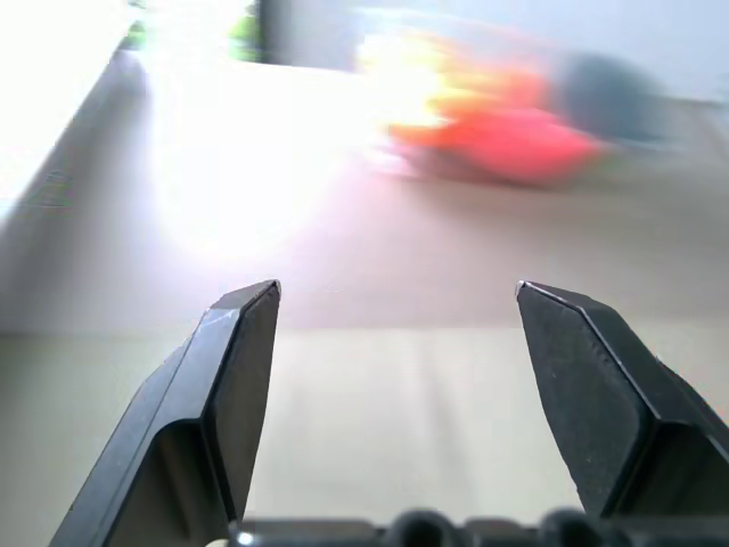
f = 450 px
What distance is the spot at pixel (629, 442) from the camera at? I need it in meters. Around 0.061 m.
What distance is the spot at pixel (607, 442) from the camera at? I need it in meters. Around 0.065 m.
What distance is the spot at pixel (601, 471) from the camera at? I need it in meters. Around 0.066 m.
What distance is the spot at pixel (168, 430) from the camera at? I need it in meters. Around 0.058 m.
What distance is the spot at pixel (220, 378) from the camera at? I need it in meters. Around 0.064 m.
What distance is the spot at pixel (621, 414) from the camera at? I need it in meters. Around 0.063 m.
